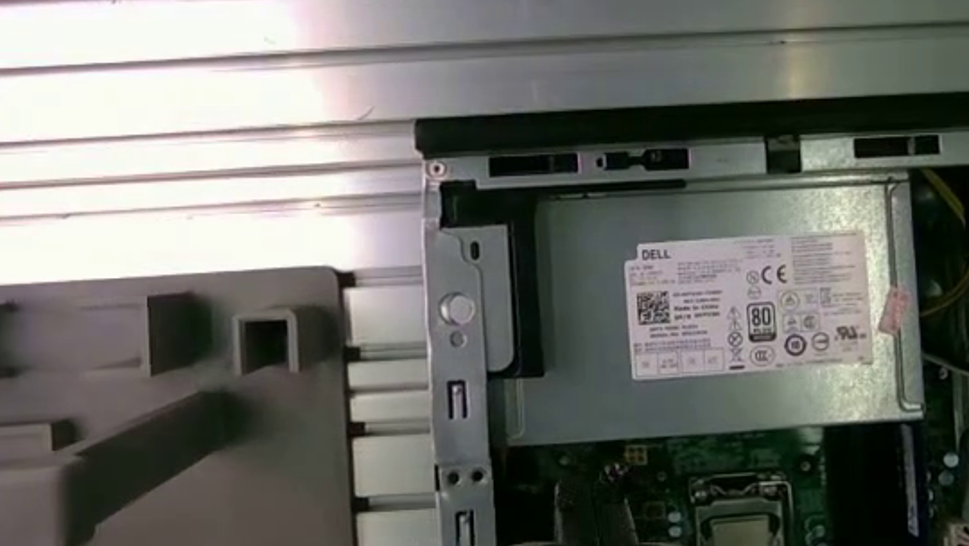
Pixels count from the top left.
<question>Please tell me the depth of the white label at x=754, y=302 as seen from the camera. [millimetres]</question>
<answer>Approximately 224 mm.</answer>
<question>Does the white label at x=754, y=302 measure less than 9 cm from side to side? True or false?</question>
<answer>True.</answer>
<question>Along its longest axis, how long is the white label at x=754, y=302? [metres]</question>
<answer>Estimated 0.077 m.</answer>
